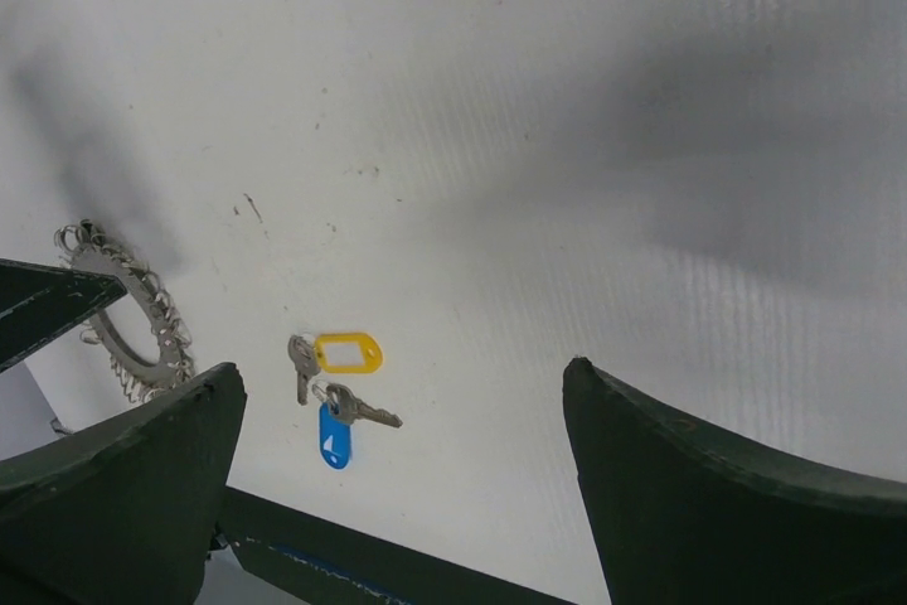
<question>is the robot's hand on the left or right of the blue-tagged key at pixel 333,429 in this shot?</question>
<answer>right</answer>
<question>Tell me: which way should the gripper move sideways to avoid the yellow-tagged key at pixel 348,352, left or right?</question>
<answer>right</answer>
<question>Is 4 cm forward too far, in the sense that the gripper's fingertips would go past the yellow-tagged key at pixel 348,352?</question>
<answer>No</answer>
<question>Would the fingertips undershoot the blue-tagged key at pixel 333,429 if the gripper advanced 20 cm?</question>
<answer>No</answer>
